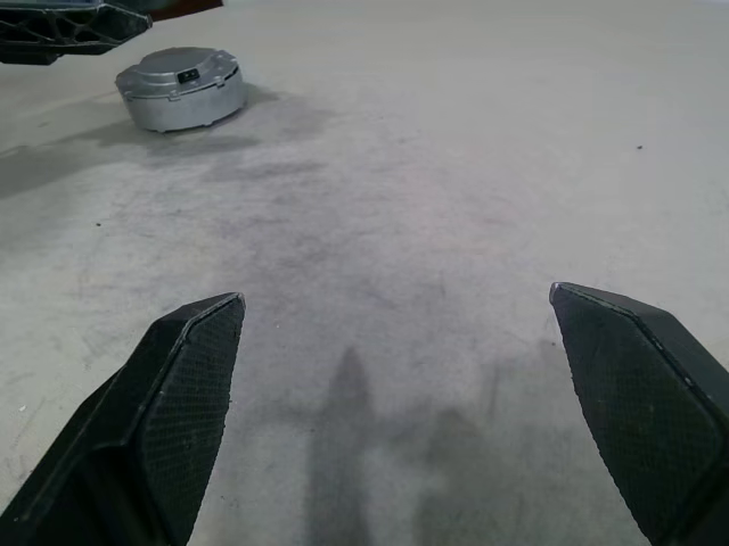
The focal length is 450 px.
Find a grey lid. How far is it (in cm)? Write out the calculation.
Position in the image: (150, 79)
Edges: (116, 83), (234, 59)
Apparent size = √((234 − 116)² + (83 − 59)²) = 120 px
True size ≈ 8.1 cm
Depth = focal length × true size ÷ apparent size = 450 × 8.1 ÷ 120 = 30.4 cm
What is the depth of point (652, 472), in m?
0.067
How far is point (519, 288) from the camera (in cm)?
18.3
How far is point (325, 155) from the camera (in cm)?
28.1
